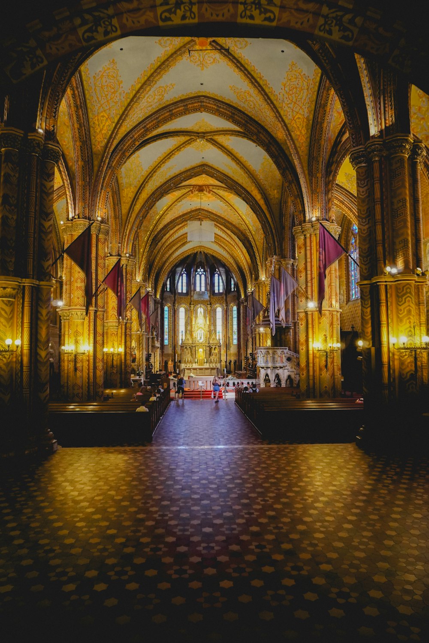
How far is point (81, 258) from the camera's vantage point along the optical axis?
10719 mm

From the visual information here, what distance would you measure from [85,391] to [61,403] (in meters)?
1.21

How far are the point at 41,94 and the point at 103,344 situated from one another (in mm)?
9214

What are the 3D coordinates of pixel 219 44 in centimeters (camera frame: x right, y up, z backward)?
(16, 1006, -1427)

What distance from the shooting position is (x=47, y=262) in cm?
856

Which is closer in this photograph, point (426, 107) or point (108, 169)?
point (426, 107)

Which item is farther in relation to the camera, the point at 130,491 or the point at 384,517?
the point at 130,491

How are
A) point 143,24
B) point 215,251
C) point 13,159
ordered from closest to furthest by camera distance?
point 143,24, point 13,159, point 215,251

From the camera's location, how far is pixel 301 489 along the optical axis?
243 inches

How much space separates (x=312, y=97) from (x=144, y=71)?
6.41 metres

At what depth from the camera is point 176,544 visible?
14.3ft

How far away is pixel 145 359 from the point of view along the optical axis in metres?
29.6

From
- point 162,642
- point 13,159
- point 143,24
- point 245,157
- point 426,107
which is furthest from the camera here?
point 245,157

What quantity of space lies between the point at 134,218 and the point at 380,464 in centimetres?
1952

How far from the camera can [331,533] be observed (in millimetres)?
4602

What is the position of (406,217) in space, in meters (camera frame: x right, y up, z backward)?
(4.23, 2.30, -8.67)

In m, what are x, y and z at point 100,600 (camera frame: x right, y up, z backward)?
(-0.97, -2.37, -3.33)

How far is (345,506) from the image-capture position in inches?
214

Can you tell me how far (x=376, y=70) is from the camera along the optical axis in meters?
9.10

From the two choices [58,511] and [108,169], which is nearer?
[58,511]

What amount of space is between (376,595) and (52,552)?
3.22 m

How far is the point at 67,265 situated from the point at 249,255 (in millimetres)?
19498

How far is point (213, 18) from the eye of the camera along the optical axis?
5.71 metres
